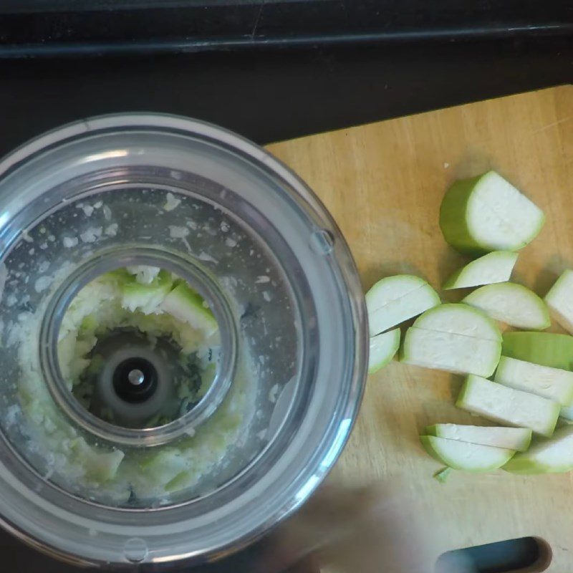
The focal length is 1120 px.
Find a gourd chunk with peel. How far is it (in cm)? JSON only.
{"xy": [484, 435], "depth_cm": 66.6}
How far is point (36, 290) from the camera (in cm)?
60.4
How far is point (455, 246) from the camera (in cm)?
68.1
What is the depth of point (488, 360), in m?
0.671
